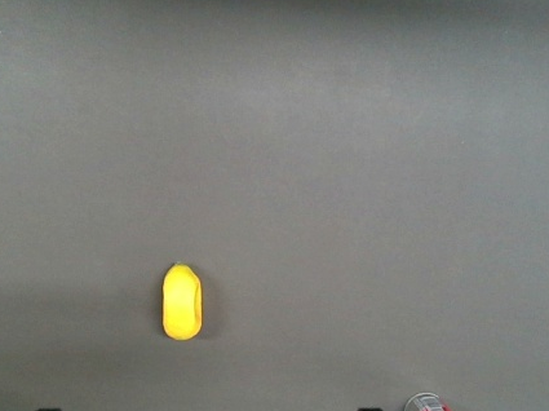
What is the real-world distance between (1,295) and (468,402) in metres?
0.589

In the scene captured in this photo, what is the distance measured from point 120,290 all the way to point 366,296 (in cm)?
29.3

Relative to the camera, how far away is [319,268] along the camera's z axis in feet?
1.945

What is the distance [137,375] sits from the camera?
0.579 m

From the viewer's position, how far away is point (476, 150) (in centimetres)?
60.1

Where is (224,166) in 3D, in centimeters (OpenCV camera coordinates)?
(-5.8, -4.4, 57.0)

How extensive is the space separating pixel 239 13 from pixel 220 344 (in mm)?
378

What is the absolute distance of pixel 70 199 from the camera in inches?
21.78

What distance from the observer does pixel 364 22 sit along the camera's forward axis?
0.574 metres

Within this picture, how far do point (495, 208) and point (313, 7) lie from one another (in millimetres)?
314

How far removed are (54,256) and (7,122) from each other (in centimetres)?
15.9

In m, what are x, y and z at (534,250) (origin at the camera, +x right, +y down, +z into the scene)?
(0.312, 0.055, 0.621)

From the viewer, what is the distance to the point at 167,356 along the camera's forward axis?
0.581 metres

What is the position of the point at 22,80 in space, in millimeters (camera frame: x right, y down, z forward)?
(-277, -137, 537)

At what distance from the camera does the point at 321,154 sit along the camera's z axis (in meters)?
0.581

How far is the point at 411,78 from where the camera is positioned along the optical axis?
0.585m

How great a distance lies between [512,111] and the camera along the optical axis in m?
0.602

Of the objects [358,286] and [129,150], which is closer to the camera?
[129,150]

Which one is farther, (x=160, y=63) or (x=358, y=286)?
(x=358, y=286)

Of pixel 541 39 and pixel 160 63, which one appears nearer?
pixel 160 63
